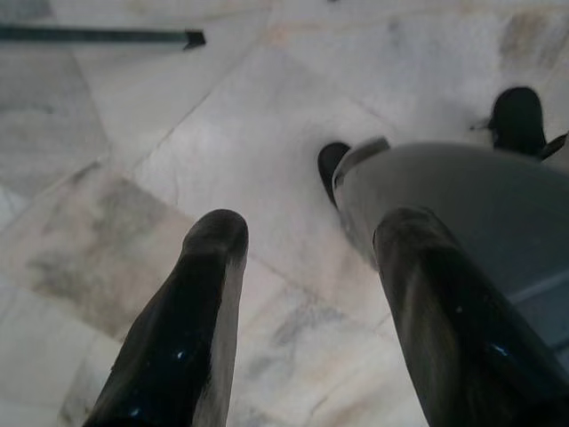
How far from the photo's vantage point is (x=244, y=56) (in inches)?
21.57

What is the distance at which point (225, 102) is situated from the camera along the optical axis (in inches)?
22.21

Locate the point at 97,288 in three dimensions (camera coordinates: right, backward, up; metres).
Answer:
(-0.347, -0.646, -0.129)

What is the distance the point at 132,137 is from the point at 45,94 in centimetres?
15.3

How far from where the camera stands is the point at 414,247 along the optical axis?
7.9 cm

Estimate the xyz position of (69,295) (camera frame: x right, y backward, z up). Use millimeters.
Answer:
(-402, -653, -144)

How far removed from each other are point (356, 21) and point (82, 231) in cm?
57.0

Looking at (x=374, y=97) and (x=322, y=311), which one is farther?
(x=322, y=311)

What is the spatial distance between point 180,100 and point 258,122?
12.9 cm

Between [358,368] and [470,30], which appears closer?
[470,30]

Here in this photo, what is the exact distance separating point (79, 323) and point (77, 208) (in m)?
0.22

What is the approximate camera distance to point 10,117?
22.75 inches

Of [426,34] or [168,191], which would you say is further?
[168,191]

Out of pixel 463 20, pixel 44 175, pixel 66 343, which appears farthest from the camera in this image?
pixel 66 343

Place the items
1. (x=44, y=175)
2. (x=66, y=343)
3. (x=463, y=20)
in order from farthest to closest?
(x=66, y=343)
(x=44, y=175)
(x=463, y=20)

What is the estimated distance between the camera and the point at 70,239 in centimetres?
62.6

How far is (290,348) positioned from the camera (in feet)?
2.17

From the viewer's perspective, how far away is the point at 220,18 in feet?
1.76

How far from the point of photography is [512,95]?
1.782ft

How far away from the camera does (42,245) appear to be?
631 millimetres

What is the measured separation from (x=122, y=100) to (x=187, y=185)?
0.549 feet

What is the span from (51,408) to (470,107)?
96.6cm

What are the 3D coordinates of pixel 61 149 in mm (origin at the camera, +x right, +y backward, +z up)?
(-376, -587, 114)
